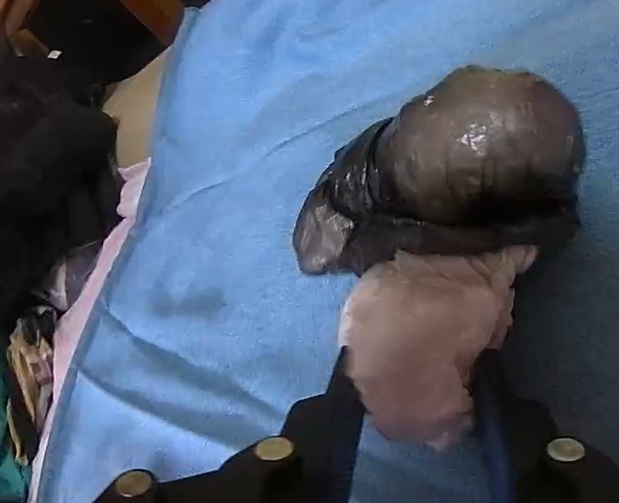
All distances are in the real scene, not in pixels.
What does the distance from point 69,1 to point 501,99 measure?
0.98m

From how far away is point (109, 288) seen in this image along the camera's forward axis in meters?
0.42

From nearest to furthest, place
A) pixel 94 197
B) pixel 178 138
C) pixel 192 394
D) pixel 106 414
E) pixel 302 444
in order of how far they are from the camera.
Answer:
pixel 302 444 → pixel 192 394 → pixel 106 414 → pixel 178 138 → pixel 94 197

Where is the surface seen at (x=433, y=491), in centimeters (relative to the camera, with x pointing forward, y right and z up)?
(11.2, 3.0, -6.5)

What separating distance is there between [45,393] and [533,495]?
20.93 inches

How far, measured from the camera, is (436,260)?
0.12 metres

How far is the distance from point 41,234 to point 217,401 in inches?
17.69

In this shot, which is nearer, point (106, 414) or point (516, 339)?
point (516, 339)

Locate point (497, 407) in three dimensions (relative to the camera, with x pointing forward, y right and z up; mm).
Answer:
(88, 37, -33)

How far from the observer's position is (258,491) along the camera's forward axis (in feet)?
0.23

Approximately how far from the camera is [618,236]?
0.355ft

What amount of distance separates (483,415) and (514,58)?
0.17 m

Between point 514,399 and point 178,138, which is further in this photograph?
point 178,138

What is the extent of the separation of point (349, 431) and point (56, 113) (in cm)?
68.0

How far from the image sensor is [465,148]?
0.11m

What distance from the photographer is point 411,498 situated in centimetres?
11.6

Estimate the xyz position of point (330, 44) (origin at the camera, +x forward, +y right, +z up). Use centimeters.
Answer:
(36.6, 1.2, 17.0)

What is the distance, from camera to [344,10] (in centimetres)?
37.8

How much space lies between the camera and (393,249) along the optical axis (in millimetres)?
128

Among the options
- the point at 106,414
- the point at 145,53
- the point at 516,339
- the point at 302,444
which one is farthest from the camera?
the point at 145,53

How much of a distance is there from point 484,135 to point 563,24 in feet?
0.40

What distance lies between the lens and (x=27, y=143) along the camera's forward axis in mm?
529

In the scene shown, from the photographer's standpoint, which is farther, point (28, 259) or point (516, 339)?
point (28, 259)
